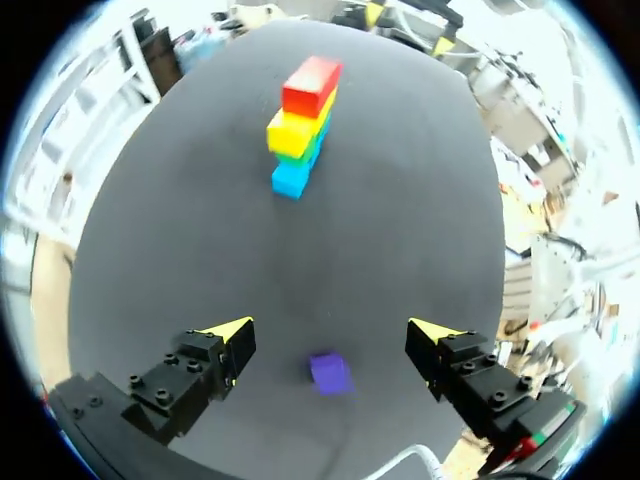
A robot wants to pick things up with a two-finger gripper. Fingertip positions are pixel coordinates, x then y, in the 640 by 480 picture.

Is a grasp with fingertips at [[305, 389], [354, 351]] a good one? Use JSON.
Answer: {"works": true}

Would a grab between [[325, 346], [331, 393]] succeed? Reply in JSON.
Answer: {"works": true}

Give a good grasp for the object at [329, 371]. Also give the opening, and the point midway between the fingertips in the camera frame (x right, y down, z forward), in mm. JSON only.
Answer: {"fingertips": [[300, 374], [353, 367]], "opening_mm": 52, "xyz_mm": [-3, 123, 178]}

